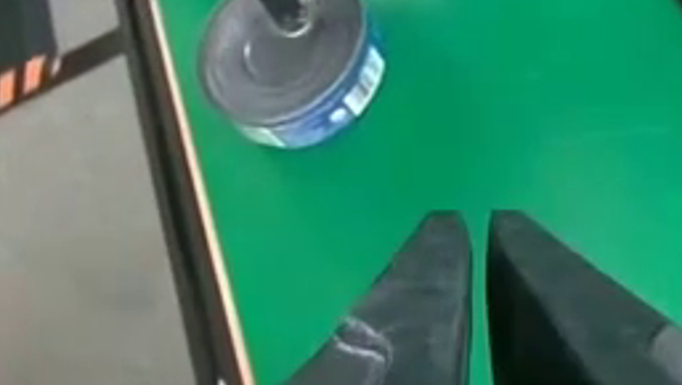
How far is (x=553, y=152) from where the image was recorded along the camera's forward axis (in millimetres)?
362

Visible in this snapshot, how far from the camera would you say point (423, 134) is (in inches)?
15.41

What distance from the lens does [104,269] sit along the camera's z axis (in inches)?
58.43

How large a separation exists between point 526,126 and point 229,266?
0.15 meters

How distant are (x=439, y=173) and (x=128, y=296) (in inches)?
45.17

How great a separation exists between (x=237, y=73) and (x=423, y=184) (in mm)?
104

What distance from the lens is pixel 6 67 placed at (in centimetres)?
177.1

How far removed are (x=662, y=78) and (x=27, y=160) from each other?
148.4cm

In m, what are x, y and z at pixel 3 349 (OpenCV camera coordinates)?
(-0.555, 0.255, 1.508)

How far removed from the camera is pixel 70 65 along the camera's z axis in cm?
169.8

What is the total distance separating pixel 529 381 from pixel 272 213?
329 mm

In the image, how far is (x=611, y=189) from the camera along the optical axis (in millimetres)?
346

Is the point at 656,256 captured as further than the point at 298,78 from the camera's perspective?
No

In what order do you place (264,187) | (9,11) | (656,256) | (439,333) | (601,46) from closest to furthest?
(439,333)
(656,256)
(601,46)
(264,187)
(9,11)

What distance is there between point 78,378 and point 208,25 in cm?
112.3

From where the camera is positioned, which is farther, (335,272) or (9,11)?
(9,11)

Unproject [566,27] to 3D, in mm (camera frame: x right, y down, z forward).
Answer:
(103, -75, 382)

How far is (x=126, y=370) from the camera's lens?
1394 mm

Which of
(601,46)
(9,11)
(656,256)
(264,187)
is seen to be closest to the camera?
(656,256)

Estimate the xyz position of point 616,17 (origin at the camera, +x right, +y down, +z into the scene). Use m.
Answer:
(0.124, -0.079, 0.374)

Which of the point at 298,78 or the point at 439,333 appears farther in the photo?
the point at 298,78

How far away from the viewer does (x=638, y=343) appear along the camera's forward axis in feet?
0.23

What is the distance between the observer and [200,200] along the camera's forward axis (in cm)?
42.6
